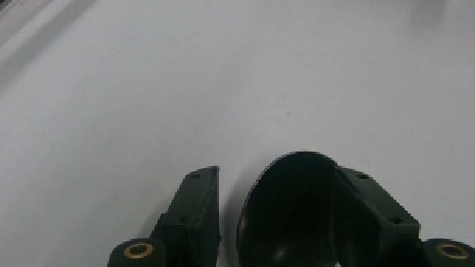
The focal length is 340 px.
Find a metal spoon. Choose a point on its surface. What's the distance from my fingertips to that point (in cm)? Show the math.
Where the fingertips would meet: pixel (274, 194), depth: about 11.4 cm
Metal spoon: pixel (287, 260), depth: about 8.9 cm
Ahead = object depth - fingertip depth = 8.9 - 11.4 = -2.5 cm
Right of the fingertips: about 0.2 cm
Down from the fingertips: about 1.6 cm
Straight-line distance = sqrt(ahead^2 + right^2 + down^2) = sqrt((-2.5)^2 + 0.2^2 + 1.6^2) = 3.0 cm
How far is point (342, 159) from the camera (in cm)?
13.2
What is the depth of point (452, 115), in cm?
14.9
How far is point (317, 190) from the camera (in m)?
0.093
